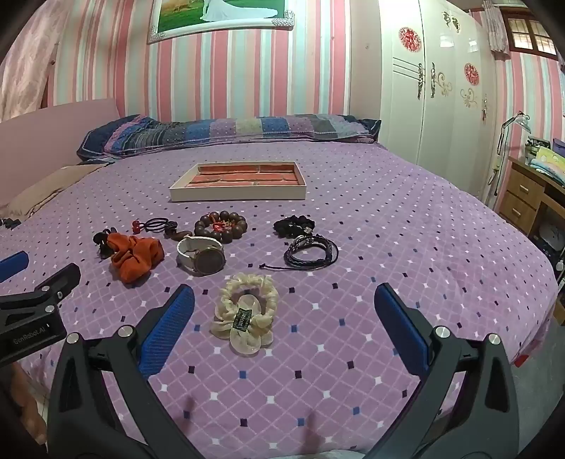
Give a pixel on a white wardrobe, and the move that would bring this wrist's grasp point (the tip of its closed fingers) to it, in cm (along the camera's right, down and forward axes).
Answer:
(434,77), offset (119.4, -118.9, 96.2)

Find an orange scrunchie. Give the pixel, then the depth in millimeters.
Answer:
[136, 259], 250 millimeters

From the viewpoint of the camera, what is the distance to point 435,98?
3.881 ft

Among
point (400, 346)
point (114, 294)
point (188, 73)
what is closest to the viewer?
point (400, 346)

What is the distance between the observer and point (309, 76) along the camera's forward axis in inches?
63.88

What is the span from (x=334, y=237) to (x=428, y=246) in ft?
0.591

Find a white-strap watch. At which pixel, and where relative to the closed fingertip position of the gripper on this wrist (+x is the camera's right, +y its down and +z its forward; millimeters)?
(201, 257), offset (-107, 6, 142)

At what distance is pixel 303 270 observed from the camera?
11.28 inches

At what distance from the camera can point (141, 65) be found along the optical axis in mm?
1336

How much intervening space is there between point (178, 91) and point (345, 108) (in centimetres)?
156.5

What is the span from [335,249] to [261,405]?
0.241 metres

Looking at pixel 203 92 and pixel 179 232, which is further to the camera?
pixel 203 92

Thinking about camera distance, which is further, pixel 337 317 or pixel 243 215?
pixel 243 215

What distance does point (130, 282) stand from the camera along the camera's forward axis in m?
0.246

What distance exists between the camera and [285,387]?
164 millimetres

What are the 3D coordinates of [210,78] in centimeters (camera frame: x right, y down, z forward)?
(-63.6, -130.5, 154.6)

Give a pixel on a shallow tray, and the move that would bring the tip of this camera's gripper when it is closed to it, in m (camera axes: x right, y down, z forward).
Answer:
(238, 193), offset (-0.101, -0.109, 0.366)

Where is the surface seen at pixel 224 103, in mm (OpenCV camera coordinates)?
(-509, -1078, 1687)

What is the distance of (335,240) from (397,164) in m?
0.774

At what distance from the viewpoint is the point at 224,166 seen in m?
0.693

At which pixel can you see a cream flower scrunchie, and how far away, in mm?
(247,314), 215 mm

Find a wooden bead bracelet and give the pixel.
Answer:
[221,226]

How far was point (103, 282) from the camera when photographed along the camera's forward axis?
23.9 centimetres
